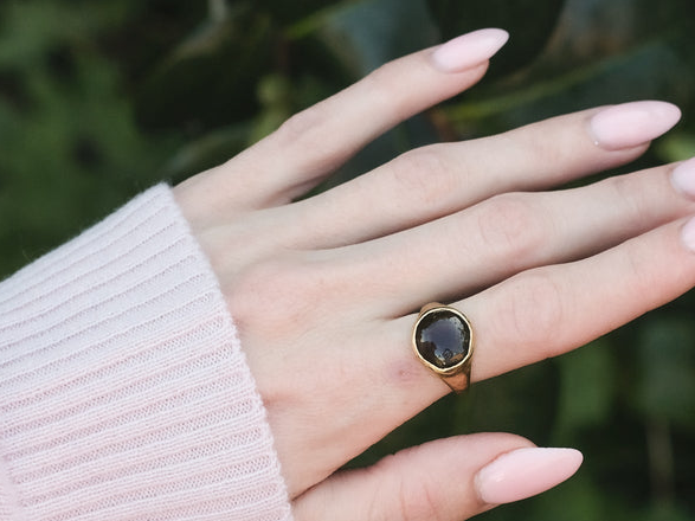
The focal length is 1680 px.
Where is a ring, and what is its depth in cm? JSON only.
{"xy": [444, 342], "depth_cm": 40.1}
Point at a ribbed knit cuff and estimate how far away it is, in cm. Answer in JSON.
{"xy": [130, 423], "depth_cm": 40.4}
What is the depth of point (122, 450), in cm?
40.5
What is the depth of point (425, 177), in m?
0.42
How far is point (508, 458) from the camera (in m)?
0.41
